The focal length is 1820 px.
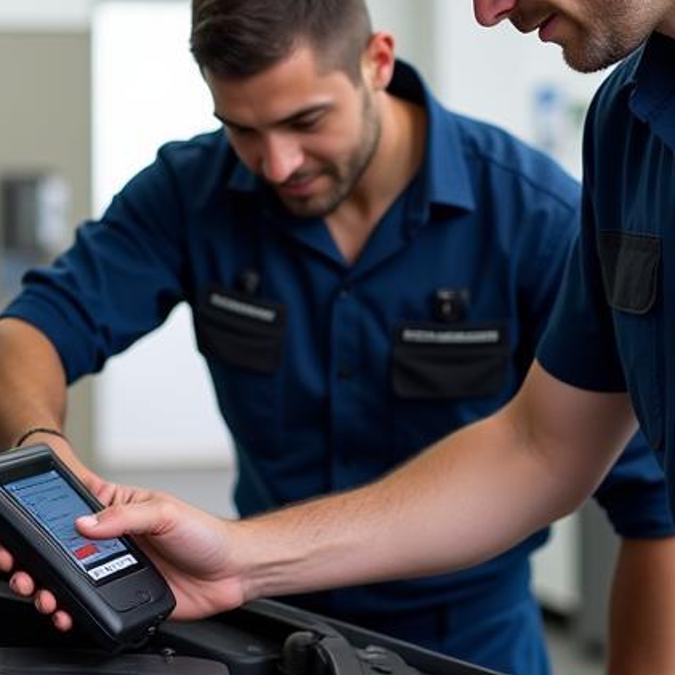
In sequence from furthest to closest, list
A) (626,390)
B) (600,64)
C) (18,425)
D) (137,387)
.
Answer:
(137,387) > (18,425) > (626,390) > (600,64)

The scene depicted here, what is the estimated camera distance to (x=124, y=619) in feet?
4.72

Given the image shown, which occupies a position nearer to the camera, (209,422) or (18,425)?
(18,425)

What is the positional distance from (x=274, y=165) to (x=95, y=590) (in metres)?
0.68

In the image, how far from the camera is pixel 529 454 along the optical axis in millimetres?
1683

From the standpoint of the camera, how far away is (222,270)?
2222mm

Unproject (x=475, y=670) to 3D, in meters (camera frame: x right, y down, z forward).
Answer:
(0.12, 0.28, 1.55)

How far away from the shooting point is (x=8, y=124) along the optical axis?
7836 millimetres

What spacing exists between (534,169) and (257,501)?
1.75 ft

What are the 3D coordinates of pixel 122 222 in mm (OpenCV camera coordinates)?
(-267, -144, 2271)

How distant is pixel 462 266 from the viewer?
215 cm

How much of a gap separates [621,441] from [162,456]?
698 centimetres

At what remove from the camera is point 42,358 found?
211 cm

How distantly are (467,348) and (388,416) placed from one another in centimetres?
12

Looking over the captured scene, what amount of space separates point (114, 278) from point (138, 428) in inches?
251

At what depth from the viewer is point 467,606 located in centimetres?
210

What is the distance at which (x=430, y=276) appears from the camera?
2.15 m

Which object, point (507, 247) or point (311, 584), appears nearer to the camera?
point (311, 584)

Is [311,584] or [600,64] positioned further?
[311,584]

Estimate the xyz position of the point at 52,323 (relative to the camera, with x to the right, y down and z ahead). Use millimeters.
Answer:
(-341, -18, 2192)

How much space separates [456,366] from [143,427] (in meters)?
6.54

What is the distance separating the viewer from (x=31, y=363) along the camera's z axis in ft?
6.88

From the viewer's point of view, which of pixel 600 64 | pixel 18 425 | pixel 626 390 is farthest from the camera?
pixel 18 425
